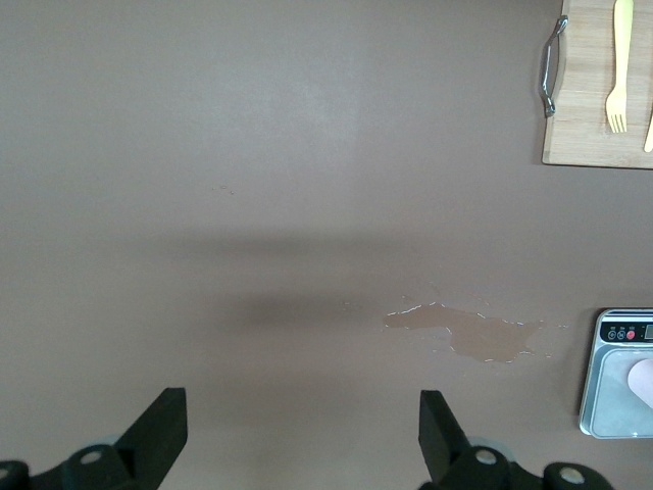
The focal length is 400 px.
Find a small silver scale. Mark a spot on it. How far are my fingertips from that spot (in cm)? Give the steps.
Where the fingertips would meet: at (304, 399), depth ≈ 16.4 cm
Small silver scale: at (615, 408), depth ≈ 57.8 cm
Forward = object depth − fingertip depth = 57.8 − 16.4 = 41.4 cm
Right of the fingertips ≈ 43.2 cm
Down from the fingertips ≈ 17.3 cm
Straight-line distance = √(forward² + right² + down²) = √(41.4² + 43.2² + 17.3²) = 62.3 cm
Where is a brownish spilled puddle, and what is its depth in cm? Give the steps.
Position in the image: (486, 339)
Opposite edges: (458, 353), (465, 312)
Apparent span = √((465 − 458)² + (353 − 312)²) = 42 px
True span ≈ 6.3 cm
Depth = focal length × true span ÷ apparent span = 400 × 6.3 ÷ 42 = 60.0 cm
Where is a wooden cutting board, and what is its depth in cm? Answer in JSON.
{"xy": [579, 138], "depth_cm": 51.7}
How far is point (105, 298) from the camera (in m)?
0.51
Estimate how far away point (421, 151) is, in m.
0.51
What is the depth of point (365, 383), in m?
0.57
